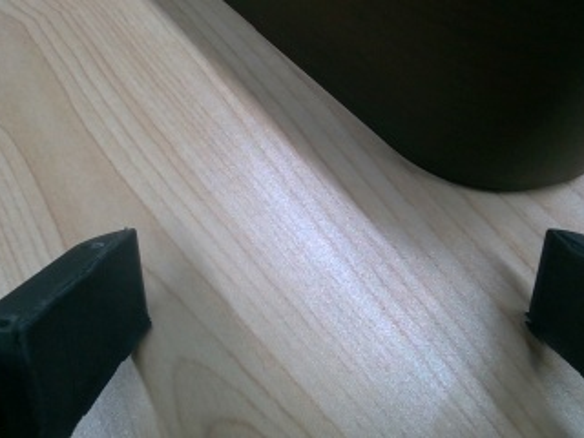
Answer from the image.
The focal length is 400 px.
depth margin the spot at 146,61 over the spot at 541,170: 4.0 centimeters.
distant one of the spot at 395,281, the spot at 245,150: The spot at 245,150.
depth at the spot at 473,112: 8.8 centimeters.
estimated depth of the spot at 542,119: 8.2 centimeters.
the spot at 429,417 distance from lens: 8.3 centimeters.
